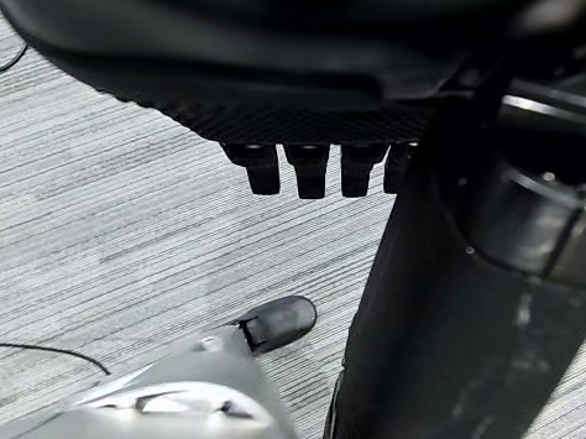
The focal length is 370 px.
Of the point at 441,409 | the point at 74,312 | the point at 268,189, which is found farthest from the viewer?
the point at 74,312

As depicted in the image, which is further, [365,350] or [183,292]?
[183,292]

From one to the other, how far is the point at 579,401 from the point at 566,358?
711 mm

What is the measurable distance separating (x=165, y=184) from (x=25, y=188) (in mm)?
204

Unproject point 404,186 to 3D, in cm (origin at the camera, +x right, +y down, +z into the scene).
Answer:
(1.9, -0.6, 6.4)

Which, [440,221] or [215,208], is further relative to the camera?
[215,208]

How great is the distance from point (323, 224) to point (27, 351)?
466mm

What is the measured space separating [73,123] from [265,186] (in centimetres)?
61.4

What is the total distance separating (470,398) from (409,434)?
0.01 metres

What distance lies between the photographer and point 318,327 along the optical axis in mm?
582

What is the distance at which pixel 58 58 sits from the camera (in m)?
0.07

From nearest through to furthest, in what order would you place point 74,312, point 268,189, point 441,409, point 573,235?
point 573,235, point 441,409, point 268,189, point 74,312

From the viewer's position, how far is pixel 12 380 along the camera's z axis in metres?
0.57

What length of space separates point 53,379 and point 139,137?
378mm

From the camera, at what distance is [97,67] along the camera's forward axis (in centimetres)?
6.1

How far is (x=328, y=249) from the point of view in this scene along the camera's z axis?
609 millimetres

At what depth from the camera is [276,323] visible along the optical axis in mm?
561

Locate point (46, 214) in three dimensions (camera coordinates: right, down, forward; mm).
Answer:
(-370, -6, 624)

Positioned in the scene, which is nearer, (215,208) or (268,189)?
(268,189)

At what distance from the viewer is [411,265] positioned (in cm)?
6.0

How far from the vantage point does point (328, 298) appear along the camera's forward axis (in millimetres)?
591

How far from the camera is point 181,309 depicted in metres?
0.59

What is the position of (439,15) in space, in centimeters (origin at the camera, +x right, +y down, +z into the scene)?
(1.7, -2.4, 4.5)
